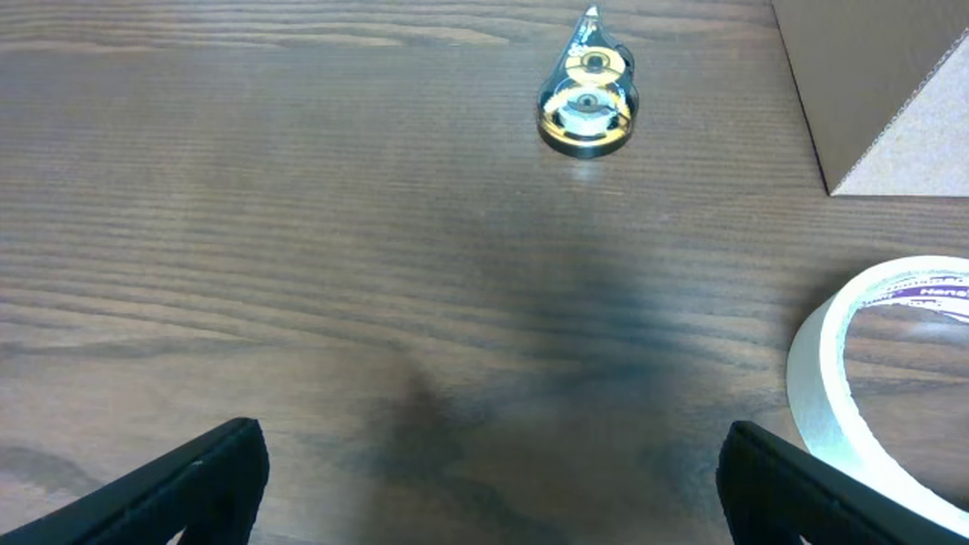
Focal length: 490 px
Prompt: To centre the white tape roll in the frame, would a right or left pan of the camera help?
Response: right

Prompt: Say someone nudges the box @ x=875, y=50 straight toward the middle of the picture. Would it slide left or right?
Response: left

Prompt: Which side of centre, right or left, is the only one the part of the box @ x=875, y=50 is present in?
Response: right

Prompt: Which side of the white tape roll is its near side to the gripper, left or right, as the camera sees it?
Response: left

